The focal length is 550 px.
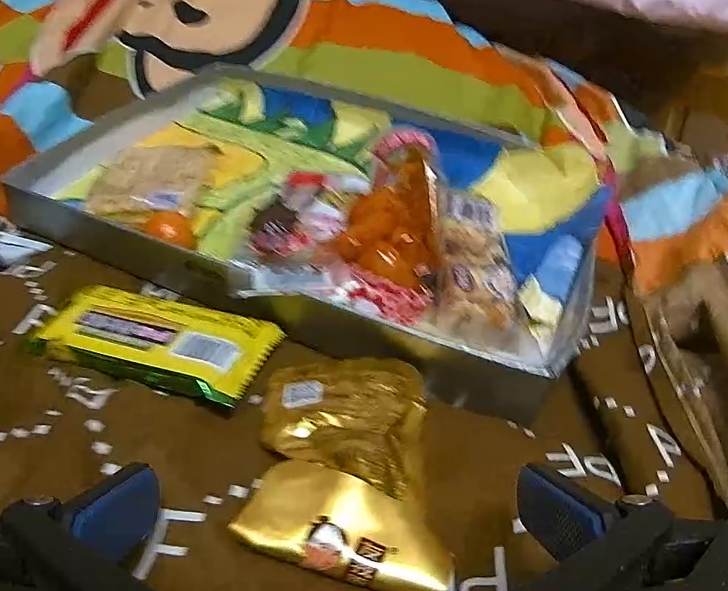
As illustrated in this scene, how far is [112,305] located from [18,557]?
0.191 m

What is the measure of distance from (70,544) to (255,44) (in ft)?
1.751

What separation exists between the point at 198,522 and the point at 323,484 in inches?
1.56

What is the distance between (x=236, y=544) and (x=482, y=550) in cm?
7.4

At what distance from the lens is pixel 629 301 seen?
0.279 metres

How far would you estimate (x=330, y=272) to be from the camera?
0.249 m

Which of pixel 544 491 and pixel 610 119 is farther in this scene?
pixel 610 119

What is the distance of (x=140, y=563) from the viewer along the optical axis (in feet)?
0.432

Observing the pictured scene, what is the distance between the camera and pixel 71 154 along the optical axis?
1.168ft

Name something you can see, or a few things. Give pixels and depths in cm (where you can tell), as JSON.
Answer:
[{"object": "tray", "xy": [124, 227]}, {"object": "gold pack", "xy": [343, 554], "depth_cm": 14.3}, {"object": "yellow pack", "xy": [154, 342], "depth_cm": 22.3}]

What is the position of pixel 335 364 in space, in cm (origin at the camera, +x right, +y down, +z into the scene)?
(-1.2, 2.9, 22.8)

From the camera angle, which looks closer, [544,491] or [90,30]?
[544,491]

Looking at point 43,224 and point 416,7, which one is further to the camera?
point 416,7

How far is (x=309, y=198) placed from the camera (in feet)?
1.163

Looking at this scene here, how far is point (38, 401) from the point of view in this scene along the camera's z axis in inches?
7.29

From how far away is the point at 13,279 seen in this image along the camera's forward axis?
0.262 meters

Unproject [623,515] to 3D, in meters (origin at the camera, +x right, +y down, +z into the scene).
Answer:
(0.046, 0.037, 0.084)

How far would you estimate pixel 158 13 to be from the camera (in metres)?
0.509
